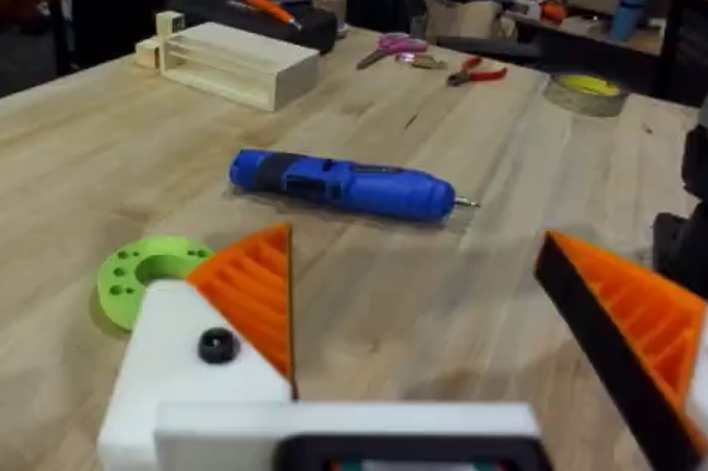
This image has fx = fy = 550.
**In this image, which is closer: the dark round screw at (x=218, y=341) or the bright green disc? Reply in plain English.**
The dark round screw, by the look of it.

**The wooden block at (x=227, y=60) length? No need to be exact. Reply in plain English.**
Around 0.21 m, longest side.

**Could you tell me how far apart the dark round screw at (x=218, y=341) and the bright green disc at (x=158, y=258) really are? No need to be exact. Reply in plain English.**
Close to 0.28 m.

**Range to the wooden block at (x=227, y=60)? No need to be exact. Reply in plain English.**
The depth is 0.70 m.

